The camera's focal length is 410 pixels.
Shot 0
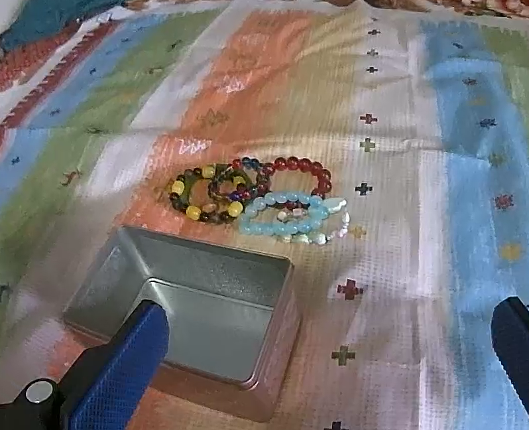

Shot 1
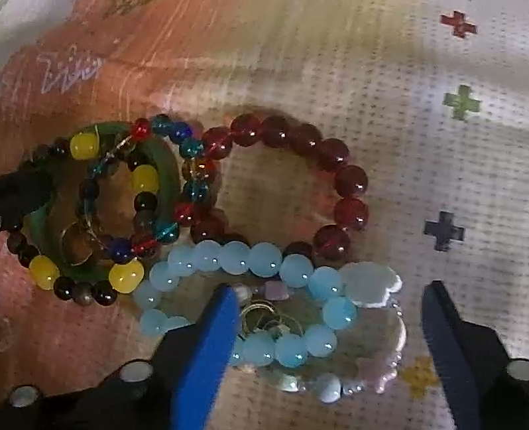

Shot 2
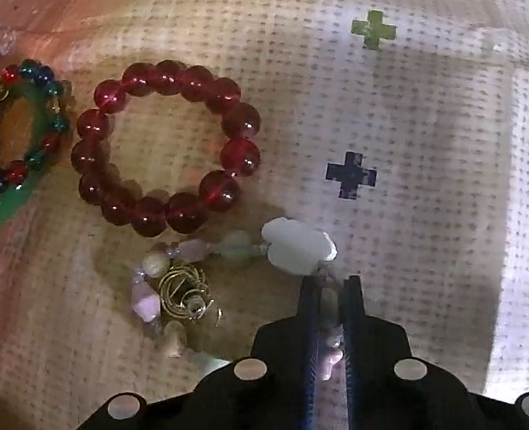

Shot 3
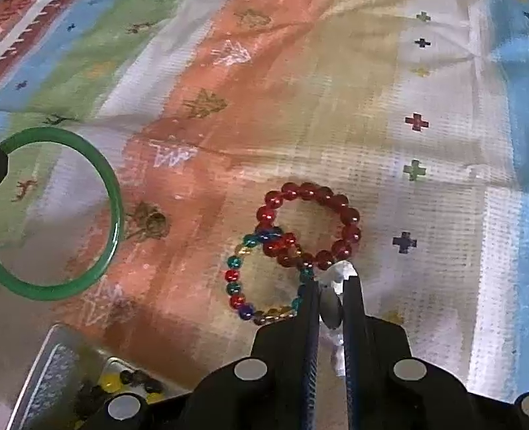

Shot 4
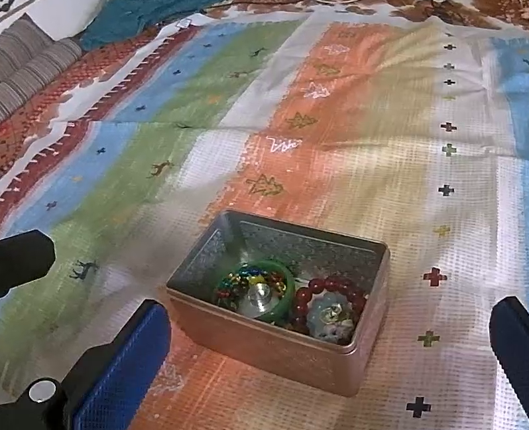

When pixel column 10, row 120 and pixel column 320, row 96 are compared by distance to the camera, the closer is pixel column 320, row 96.
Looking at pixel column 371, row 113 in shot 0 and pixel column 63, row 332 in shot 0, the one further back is pixel column 371, row 113 in shot 0.
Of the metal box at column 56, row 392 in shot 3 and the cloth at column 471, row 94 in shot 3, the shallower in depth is the metal box.
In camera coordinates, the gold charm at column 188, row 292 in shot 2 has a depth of 5 inches.
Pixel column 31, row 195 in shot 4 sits 20 inches from the camera.
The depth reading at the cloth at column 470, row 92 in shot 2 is 5 inches.
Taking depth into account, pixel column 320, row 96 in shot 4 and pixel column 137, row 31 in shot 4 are 24 inches apart.
